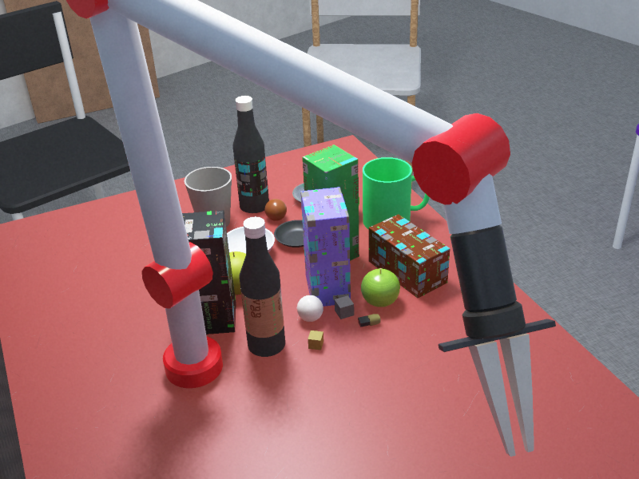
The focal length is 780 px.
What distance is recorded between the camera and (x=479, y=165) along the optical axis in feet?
2.39

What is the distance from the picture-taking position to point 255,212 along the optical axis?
5.069 feet

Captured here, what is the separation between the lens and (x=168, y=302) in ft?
3.50

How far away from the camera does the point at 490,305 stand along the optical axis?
74.3 centimetres

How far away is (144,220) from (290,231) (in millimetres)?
486

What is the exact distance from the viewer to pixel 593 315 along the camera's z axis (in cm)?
241.5

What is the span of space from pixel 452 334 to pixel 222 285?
37.0cm

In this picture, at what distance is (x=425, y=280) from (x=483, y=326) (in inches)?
21.95

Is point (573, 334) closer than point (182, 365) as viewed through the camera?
No

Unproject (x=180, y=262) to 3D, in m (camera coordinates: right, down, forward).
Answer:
(-0.188, 0.031, 1.054)

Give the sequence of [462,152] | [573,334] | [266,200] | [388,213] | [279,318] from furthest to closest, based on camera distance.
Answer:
[573,334], [266,200], [388,213], [279,318], [462,152]

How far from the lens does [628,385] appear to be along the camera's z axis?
2.17m

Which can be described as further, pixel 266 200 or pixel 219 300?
pixel 266 200

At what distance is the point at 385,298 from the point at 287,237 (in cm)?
27.9

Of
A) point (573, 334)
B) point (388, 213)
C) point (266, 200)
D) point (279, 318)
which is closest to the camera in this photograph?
point (279, 318)

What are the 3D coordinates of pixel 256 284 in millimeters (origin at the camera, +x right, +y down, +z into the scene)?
(-91, 65, 1131)

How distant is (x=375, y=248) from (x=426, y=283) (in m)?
0.12

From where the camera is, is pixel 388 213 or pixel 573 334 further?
pixel 573 334

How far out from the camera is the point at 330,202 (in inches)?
48.92

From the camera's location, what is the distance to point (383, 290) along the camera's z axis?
4.137ft

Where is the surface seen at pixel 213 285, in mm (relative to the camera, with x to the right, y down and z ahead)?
(-163, 71, 1202)

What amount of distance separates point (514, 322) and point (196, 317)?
51.9cm

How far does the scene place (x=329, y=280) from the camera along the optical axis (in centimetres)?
127.5
